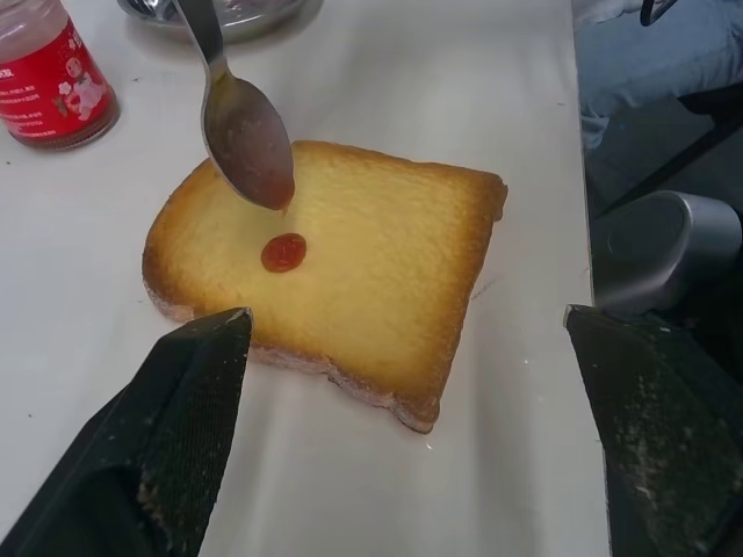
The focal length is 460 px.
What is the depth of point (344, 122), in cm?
24.6
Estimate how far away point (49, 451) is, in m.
0.16
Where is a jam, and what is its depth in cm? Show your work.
Position in the image: (285, 251)
Opposite edges: (261, 252), (305, 252)
Apparent size = 305 - 261 = 44 px
Actual size ≈ 1.7 cm
Depth = focal length × actual size / apparent size = 460 × 1.7 / 44 = 17.8 cm
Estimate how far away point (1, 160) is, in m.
0.24
